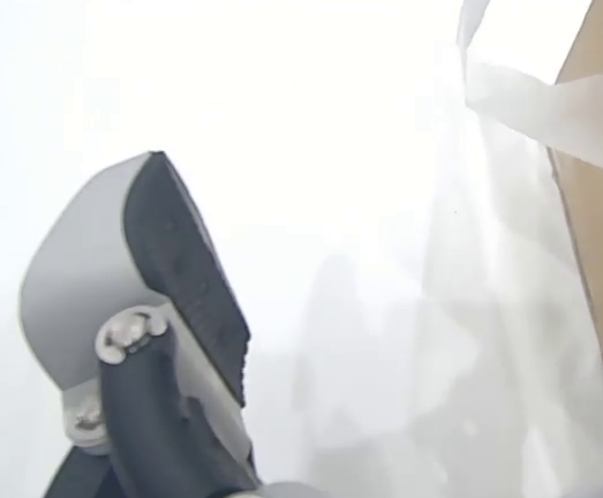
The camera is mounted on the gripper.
[INFO] sensor-to-spot at (497, 250) distance: 20.8 centimeters
[INFO] d(the spot at (270, 430), the spot at (348, 226)): 7.6 centimeters
[INFO] the spot at (270, 430) compared to the spot at (278, 110), nearer: The spot at (270, 430)
[INFO] measured depth of the spot at (472, 219): 21.4 centimeters
[INFO] the spot at (348, 226) camera distance: 21.9 centimeters
